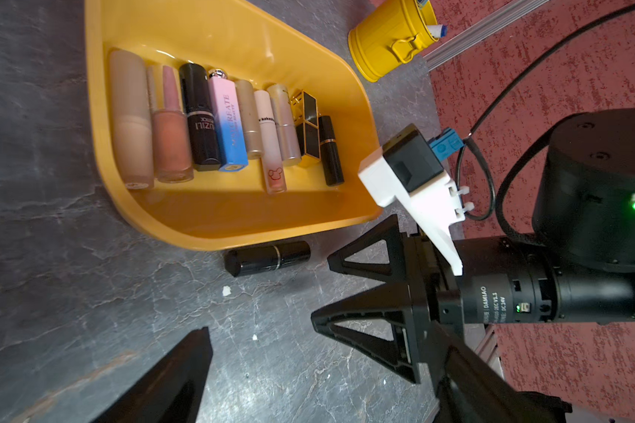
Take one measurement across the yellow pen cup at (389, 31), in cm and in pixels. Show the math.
True size ≈ 9.1 cm
Opposite edges: (373, 11), (412, 58)
Size in the image = √((412 - 373)² + (58 - 11)²) = 61 px
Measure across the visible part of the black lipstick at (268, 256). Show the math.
True size ≈ 7.4 cm
Opposite edges: (224, 265), (310, 248)
Size in the image = √((310 - 224)² + (265 - 248)²) = 88 px
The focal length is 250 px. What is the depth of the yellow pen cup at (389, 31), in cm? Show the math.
Depth = focal length · true size / size in the image = 250 · 9.1 / 61 = 37.3 cm
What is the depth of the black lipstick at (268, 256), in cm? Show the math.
Depth = focal length · true size / size in the image = 250 · 7.4 / 88 = 21.0 cm
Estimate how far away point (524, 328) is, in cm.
61.9
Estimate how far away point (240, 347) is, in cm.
19.5
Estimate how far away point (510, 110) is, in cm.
65.7
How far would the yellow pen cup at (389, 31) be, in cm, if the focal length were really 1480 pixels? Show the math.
Depth = focal length · true size / size in the image = 1480 · 9.1 / 61 = 220.8 cm
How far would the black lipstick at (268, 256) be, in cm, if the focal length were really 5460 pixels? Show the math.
Depth = focal length · true size / size in the image = 5460 · 7.4 / 88 = 459.1 cm
